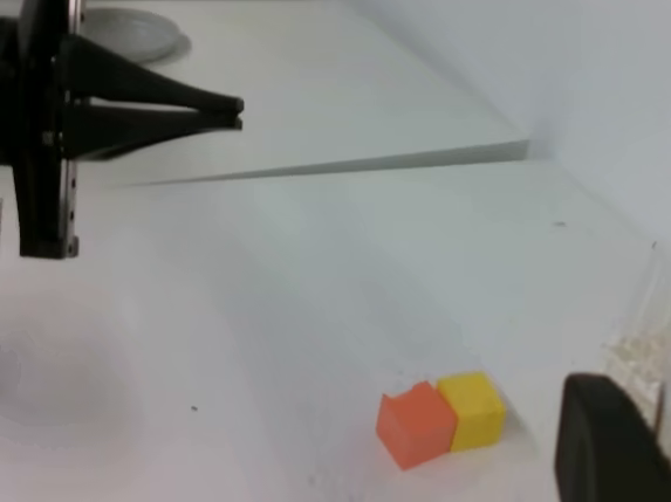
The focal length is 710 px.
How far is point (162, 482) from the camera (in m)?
0.437
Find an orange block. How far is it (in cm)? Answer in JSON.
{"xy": [417, 423], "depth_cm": 45.5}
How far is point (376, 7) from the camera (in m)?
1.169
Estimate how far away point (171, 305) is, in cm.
56.0
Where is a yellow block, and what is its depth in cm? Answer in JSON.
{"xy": [470, 393], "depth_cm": 48.1}
